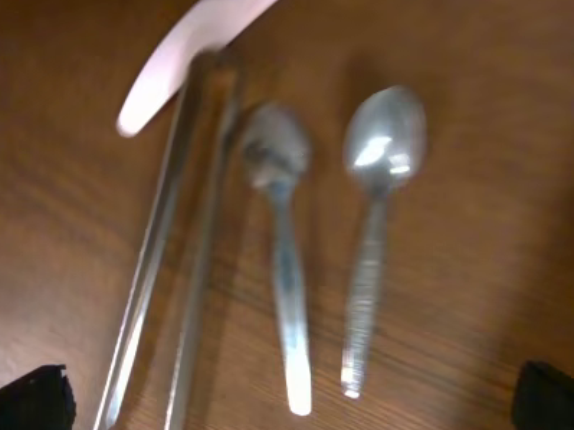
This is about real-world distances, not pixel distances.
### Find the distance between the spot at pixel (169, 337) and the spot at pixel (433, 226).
As the crow flies, the spot at pixel (169, 337) to the spot at pixel (433, 226) is 13.1 cm.

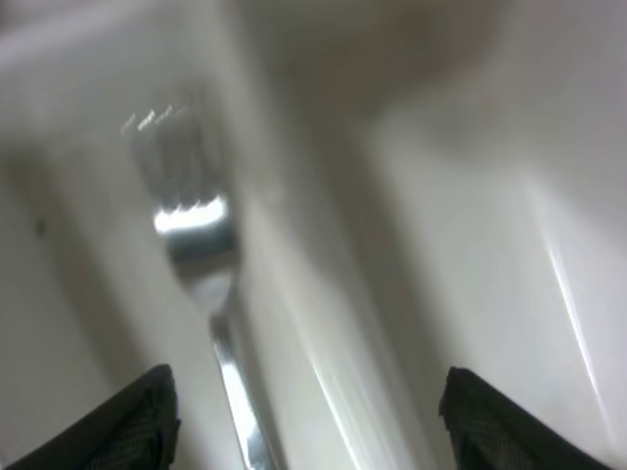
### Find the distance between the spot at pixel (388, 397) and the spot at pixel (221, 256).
As the crow flies, the spot at pixel (388, 397) to the spot at pixel (221, 256) is 8.7 cm.

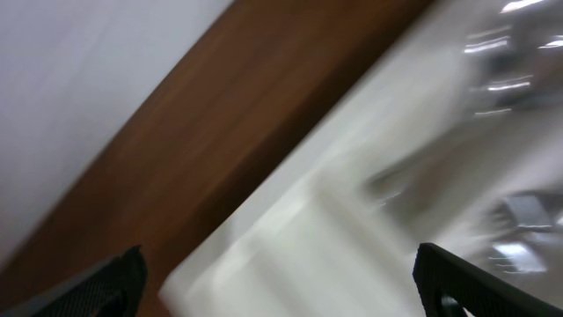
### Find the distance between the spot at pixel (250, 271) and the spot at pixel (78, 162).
As the crow flies, the spot at pixel (250, 271) to the spot at pixel (78, 162) is 25.3 cm.

